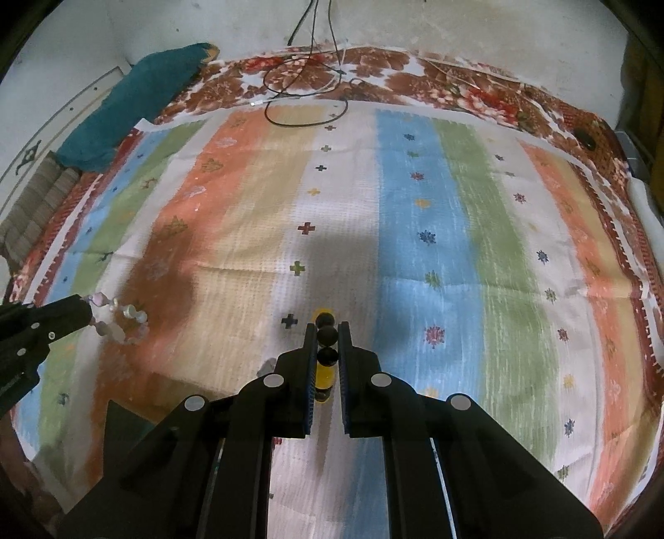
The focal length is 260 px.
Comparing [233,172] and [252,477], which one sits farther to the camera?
[233,172]

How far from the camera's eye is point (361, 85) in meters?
0.503

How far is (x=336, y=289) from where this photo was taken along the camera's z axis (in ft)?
0.819

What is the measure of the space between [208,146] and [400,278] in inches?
16.33

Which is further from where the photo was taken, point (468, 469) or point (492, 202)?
point (492, 202)

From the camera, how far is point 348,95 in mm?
486

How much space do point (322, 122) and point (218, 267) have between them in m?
0.326

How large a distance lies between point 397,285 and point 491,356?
0.124 meters

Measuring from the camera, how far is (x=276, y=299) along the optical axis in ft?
0.816

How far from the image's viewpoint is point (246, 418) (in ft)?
0.197

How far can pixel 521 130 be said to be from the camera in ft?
1.430

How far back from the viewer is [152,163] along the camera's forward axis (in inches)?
15.82

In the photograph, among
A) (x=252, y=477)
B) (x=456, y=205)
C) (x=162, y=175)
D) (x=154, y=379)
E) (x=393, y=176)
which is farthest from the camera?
(x=162, y=175)

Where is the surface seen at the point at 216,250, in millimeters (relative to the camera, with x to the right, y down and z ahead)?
(-137, -26, 284)

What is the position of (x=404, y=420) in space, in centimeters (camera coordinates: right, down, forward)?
(2.0, 4.1, 6.0)

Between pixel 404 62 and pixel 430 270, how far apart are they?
2.174ft

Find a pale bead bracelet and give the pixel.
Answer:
(120,319)

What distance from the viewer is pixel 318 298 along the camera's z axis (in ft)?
0.809
